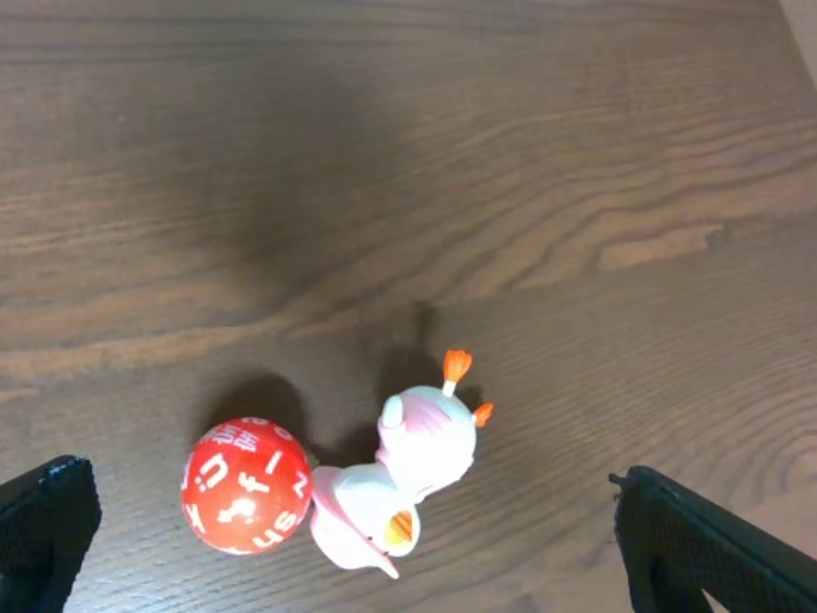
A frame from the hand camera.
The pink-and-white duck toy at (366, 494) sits 28 cm from the camera.
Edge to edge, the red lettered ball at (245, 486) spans 6 cm.
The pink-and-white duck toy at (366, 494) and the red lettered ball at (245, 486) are 6 cm apart.
